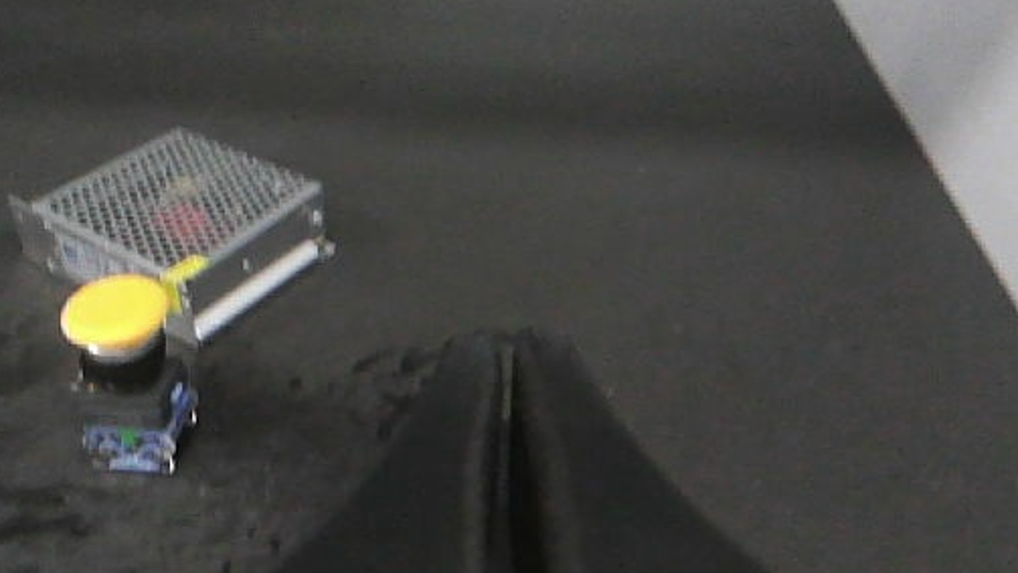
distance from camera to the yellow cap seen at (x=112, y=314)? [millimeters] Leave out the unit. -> 378
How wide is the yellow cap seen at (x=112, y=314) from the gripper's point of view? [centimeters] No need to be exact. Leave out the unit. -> 4
